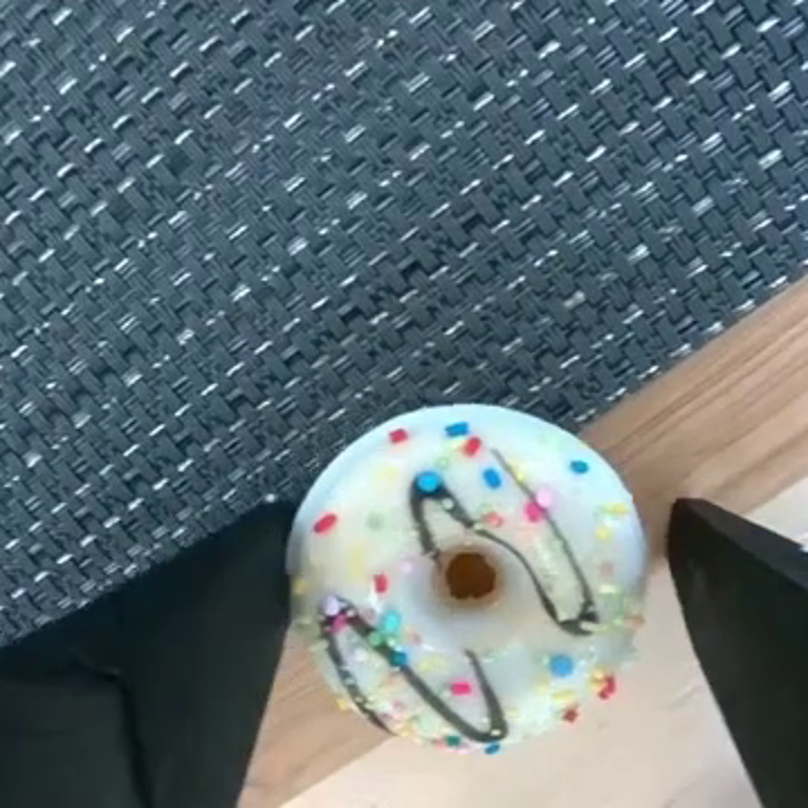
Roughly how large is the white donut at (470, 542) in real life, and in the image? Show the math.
Actual size ≈ 4.4 cm
Opposite edges: (290, 555), (640, 597)
Apparent size = √((640 - 290)² + (597 - 555)²) = 353 px
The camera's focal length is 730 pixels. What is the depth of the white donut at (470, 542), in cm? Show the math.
Depth = focal length · actual size / apparent size = 730 · 4.4 / 353 = 9.1 cm
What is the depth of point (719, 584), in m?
0.091
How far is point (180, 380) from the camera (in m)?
0.105
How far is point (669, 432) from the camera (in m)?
0.104
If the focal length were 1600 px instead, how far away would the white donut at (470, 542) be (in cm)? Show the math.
Depth = focal length · actual size / apparent size = 1600 · 4.4 / 353 = 19.9 cm
